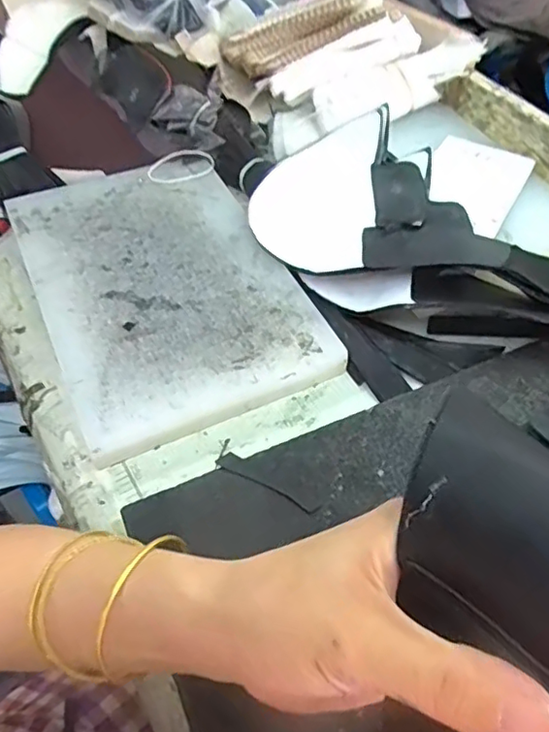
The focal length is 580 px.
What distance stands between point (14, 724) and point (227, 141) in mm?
561

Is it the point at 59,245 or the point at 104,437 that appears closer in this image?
the point at 104,437

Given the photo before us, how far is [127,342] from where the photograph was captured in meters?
0.446

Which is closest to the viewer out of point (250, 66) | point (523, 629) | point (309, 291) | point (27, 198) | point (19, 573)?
point (523, 629)

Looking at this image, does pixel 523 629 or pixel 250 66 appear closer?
pixel 523 629

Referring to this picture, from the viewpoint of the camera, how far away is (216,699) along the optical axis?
28.9cm

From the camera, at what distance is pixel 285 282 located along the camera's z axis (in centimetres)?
48.7

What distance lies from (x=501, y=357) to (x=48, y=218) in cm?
41.9

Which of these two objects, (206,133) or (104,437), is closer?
(104,437)

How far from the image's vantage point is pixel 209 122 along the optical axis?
0.625 metres

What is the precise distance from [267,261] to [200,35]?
0.322 m

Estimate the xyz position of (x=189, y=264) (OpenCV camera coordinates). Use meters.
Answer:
(-0.073, -0.088, 0.506)

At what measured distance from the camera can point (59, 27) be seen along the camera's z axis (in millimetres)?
703

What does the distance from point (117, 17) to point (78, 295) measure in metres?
0.390

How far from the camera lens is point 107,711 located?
473 millimetres

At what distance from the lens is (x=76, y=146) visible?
2.058 feet

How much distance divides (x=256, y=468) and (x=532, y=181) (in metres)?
0.418

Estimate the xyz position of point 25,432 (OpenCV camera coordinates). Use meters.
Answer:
(-0.310, 0.084, 0.737)

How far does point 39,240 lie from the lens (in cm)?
52.5

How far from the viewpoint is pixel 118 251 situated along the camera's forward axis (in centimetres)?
51.4

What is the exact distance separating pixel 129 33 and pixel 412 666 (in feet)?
2.361

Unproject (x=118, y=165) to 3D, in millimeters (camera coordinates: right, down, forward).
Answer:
(-166, -215, 635)

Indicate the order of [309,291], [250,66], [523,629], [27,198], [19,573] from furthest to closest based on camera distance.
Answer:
[250,66] > [27,198] > [309,291] > [19,573] > [523,629]
